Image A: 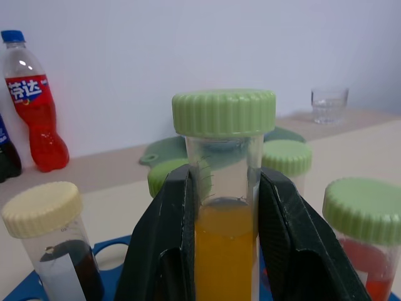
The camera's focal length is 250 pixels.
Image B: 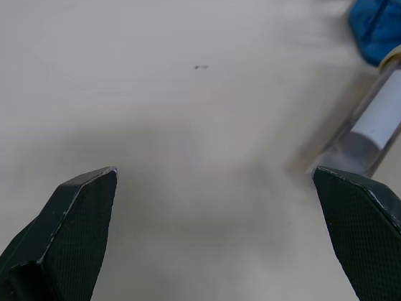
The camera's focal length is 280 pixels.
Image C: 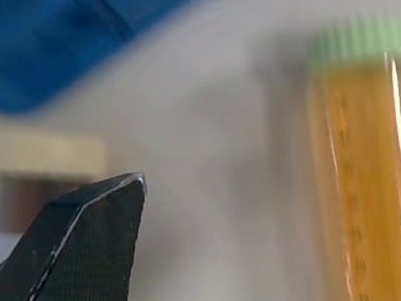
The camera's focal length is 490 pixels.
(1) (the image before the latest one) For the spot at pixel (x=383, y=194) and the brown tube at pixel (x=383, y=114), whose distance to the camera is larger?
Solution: The brown tube at pixel (x=383, y=114).
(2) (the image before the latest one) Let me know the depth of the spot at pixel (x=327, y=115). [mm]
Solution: 182 mm.
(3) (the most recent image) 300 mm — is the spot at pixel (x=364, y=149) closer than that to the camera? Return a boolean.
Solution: True
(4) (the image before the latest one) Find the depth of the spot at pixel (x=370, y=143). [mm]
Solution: 149 mm.
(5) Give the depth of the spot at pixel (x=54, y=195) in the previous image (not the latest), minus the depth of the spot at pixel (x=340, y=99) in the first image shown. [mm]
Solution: -518 mm.
